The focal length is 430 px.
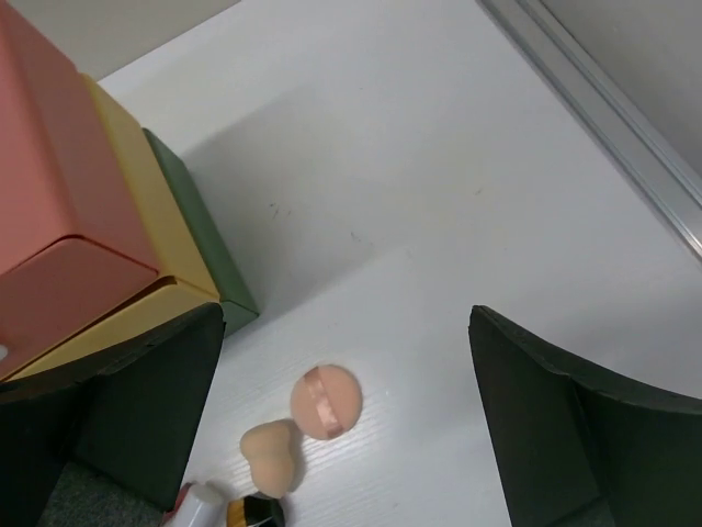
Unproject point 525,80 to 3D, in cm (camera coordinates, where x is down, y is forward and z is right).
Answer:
(-17.8, 42.4, 16.4)

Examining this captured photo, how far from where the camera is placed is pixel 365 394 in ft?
1.183

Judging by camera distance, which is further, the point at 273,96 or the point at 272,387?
the point at 273,96

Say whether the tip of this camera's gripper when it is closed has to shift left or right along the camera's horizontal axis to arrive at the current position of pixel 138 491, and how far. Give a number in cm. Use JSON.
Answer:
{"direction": "left", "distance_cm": 4.4}

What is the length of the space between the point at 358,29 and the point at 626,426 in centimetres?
51.2

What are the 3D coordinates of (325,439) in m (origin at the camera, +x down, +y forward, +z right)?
(0.147, 0.353, -0.029)

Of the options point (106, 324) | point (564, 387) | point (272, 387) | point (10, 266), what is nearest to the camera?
point (564, 387)

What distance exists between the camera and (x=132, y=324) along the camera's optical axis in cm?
27.5

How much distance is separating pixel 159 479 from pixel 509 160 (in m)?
0.380

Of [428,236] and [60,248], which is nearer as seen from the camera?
[60,248]

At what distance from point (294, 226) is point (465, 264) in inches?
6.57

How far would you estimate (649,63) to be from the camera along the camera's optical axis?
15.63 inches

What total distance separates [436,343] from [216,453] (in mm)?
212

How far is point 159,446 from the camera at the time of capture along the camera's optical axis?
104 mm

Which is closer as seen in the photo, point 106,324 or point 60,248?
point 60,248

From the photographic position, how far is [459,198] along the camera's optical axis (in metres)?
0.399

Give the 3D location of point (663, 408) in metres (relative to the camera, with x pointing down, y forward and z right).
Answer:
(0.021, 0.061, 0.043)

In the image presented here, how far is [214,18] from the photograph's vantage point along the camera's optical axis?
1.748ft

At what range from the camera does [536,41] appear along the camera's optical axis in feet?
1.474

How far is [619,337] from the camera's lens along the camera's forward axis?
33.7cm

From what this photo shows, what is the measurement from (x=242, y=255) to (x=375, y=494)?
24.4cm

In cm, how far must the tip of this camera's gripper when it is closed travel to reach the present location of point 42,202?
16.5

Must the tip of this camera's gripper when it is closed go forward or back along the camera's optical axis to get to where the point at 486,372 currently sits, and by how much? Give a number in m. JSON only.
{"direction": "back", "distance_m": 0.020}

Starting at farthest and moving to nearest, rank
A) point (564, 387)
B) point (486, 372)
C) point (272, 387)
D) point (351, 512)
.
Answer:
point (272, 387) > point (351, 512) > point (486, 372) > point (564, 387)

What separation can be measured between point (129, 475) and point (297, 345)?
0.295 meters

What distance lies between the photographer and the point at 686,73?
1.214 feet

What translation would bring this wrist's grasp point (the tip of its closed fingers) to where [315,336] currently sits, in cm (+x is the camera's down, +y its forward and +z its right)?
(4.9, 23.5, -3.5)
